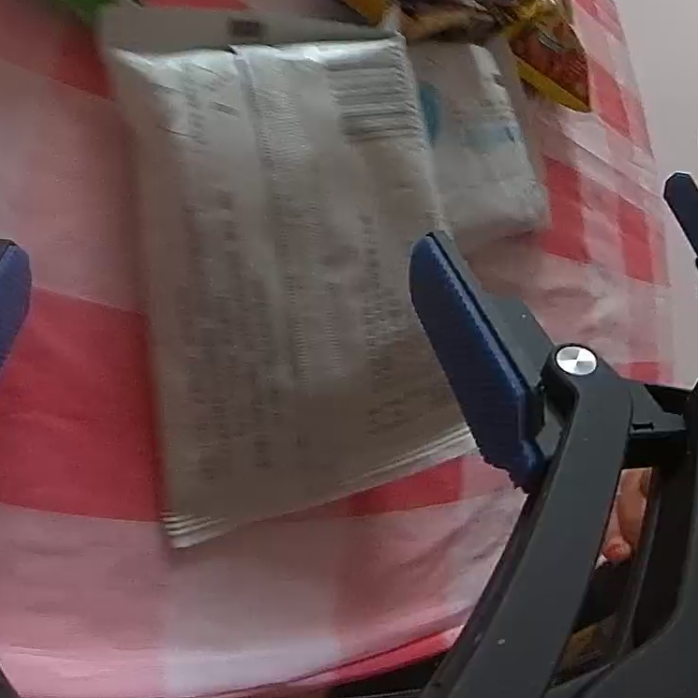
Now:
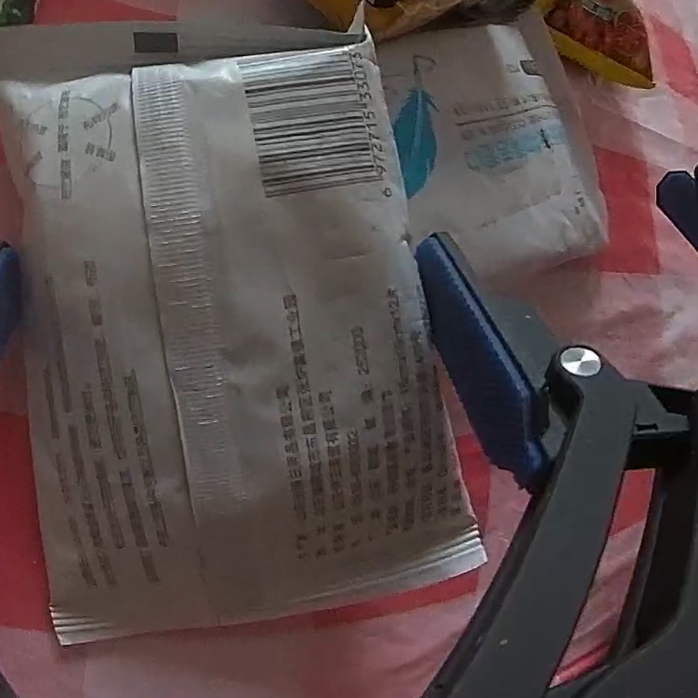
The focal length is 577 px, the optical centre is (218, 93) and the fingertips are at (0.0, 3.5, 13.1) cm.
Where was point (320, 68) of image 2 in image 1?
[373, 55]
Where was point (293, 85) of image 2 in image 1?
[357, 66]
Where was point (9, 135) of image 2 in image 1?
[129, 89]
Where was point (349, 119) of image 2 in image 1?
[395, 92]
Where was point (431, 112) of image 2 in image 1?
[436, 100]
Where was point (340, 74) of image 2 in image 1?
[386, 60]
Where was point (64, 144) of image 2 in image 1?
[192, 102]
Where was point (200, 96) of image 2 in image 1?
[295, 70]
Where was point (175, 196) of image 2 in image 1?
[286, 142]
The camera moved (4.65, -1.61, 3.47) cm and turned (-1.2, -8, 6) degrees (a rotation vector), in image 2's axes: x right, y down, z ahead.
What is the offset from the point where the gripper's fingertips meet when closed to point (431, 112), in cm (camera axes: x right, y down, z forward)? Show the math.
In image 1: (436, 100)
Lens distortion: small
Corrected for the turn = (436, 100) rotated by (1.2, 8, -6) degrees = (533, 59)
Disparity in x = 533 - 431 = 102 px
Pixels from centre = 533 - 218 = 315 px
Depth = (focal length * move right - pixels from centre * move ahead) / disparity = (577 * 4.65 - 315 * 3.47) / 102 = (2683.05 - 1093.05) / 102 = 1590 / 102 = 15.6 cm
Right of the camera ≈ 6.0 cm
Down from the camera ≈ 0.5 cm
Offset = (right, down, depth) - fingertips = (6.0, 0.5, 15.6) - (0.0, 3.5, 13.1) = (6.0, -3.0, 2.5) cm
Would closing now pinch that exact spot? no
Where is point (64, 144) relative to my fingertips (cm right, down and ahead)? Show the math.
In image 1: (192, 102)
Lens distortion: small
Corrected for the turn = (192, 102) rotated by (1.2, 8, -6) degrees = (273, 88)
Disparity in x = 273 - 64 = 209 px
Pixels from centre = 273 - 218 = 55 px
Depth = (focal length * move right - pixels from centre * move ahead) / disparity = (577 * 4.65 - 55 * 3.47) / 209 = (2683.05 - 190.85) / 209 = 2492.2 / 209 = 11.9 cm
Right of the camera = (x - centre x) * depth / focal length = (64 - 218) * 11.9 / 577 = -3.2 cm
Down from the camera = (y - centre y) * depth / focal length = (144 - 93) * 11.9 / 577 = 1.1 cm
Offset = (right, down, depth) - fingertips = (-3.2, 1.1, 11.9) - (0.0, 3.5, 13.1) = (-3.2, -2.4, -1.2) cm
Would closing now pinch that exact spot? no
